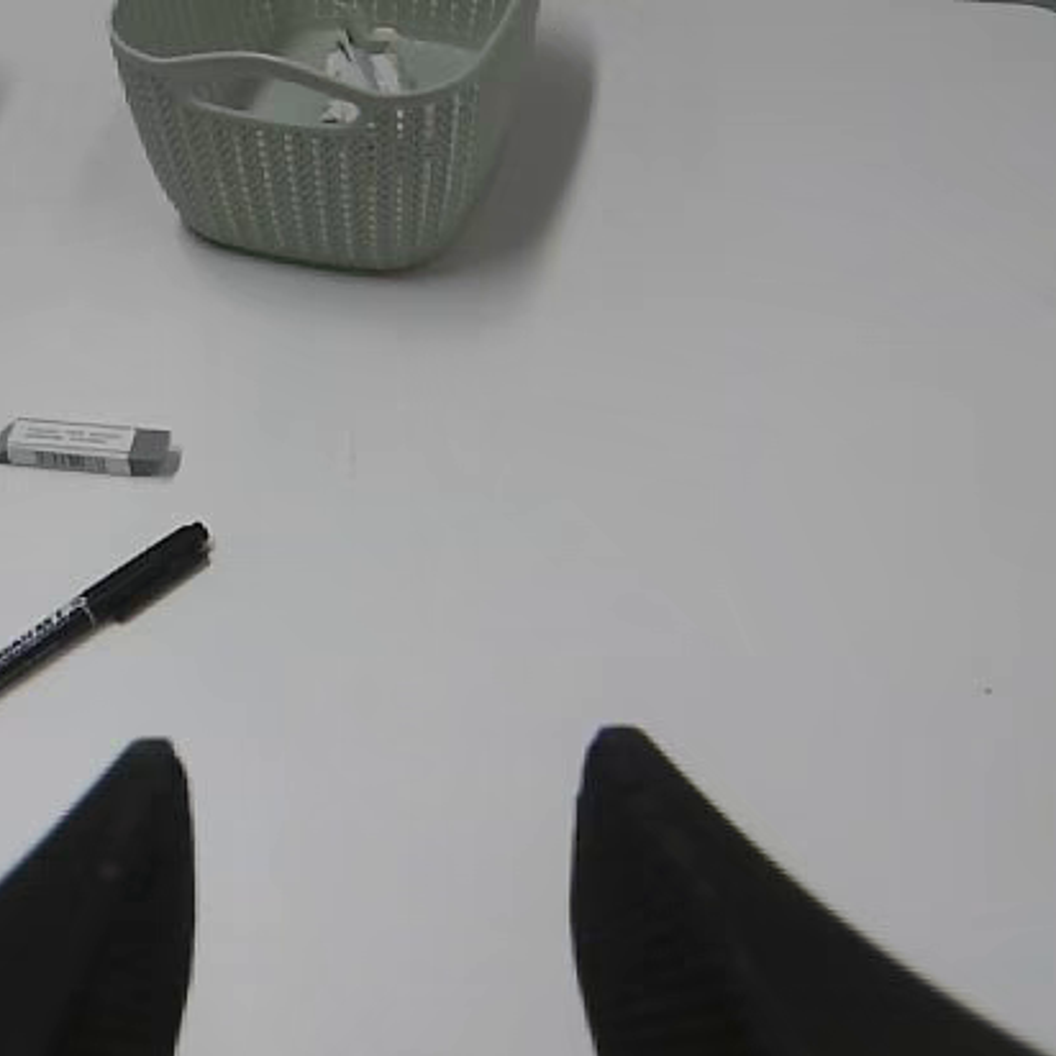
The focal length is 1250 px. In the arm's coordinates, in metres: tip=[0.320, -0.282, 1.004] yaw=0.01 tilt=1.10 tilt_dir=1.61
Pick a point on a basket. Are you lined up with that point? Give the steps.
Basket: at (324, 155)
Where the gripper would land, going straight down: below the image
Offset right in the image ≈ -0.025 m
Offset up in the image ≈ 0.348 m
Image right, in the arm's axes = (cos(yaw), sin(yaw)) = (cos(0.01), sin(0.01)) = (1.000, 0.010)
Image up, in the arm's axes = (-sin(yaw), cos(yaw)) = (-0.010, 1.000)
Move = offset right × image right + offset up × image up = -0.025 × (1.000, 0.010) + 0.348 × (-0.010, 1.000) = (-0.028, 0.348) m
Goal = tip + move = (0.320, -0.282) + (-0.028, 0.348) = (0.292, 0.066) m
Length of the move = √((-0.028)² + 0.348²) = 0.349 m
Lined up (within 0.02 m)? 0.349 ≥ 0.02, so no
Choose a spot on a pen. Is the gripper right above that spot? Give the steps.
Pen: at (19, 657)
Where the gripper would land, going straight down: below the image
Offset right in the image ≈ -0.120 m
Offset up in the image ≈ 0.168 m
Image right, in the arm's axes = (cos(yaw), sin(yaw)) = (cos(0.01), sin(0.01)) = (1.000, 0.010)
Image up, in the arm's axes = (-sin(yaw), cos(yaw)) = (-0.010, 1.000)
Move = offset right × image right + offset up × image up = -0.120 × (1.000, 0.010) + 0.168 × (-0.010, 1.000) = (-0.122, 0.167) m
Goal = tip + move = (0.320, -0.282) + (-0.122, 0.167) = (0.198, -0.115) m
Length of the move = √((-0.122)² + 0.167²) = 0.207 m
Lined up (within 0.02 m)? 0.207 ≥ 0.02, so no
